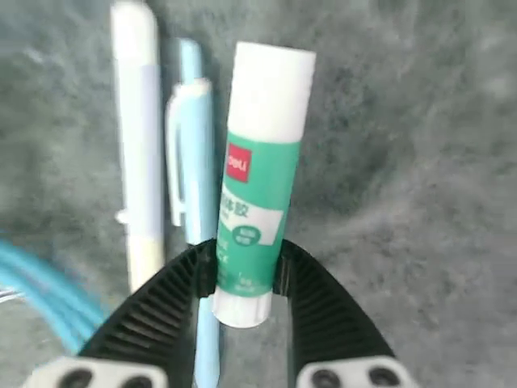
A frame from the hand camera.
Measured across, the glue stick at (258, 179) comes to two centimetres.
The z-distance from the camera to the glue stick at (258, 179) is ten centimetres.
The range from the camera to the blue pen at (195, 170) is thirteen centimetres.
